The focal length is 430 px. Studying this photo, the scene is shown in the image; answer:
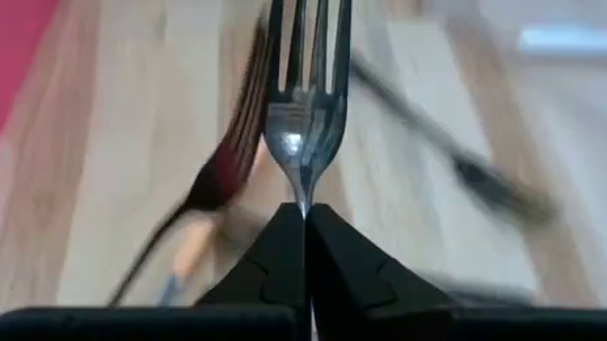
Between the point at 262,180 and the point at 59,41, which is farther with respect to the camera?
the point at 59,41

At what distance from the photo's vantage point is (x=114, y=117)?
28.6 centimetres

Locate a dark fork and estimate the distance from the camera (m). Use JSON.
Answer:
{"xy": [306, 114], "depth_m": 0.112}

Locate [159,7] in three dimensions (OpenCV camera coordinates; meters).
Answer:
(-0.122, -0.138, 0.342)

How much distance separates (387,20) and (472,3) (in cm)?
7.4

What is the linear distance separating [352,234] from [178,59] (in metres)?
0.27

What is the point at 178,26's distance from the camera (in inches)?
13.03

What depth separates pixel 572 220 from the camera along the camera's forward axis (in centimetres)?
26.4

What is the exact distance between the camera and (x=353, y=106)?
0.974 feet

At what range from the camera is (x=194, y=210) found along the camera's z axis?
25.5 cm

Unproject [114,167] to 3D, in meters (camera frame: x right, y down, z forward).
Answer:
(-0.123, -0.002, 0.266)

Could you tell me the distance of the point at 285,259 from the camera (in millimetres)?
75

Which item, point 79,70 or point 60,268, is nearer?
point 60,268

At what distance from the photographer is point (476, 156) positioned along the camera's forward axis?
0.923 ft

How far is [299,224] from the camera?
0.09m

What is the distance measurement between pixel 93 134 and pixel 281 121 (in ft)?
0.71

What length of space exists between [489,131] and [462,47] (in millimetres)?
76

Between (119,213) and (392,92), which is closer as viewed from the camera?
(119,213)
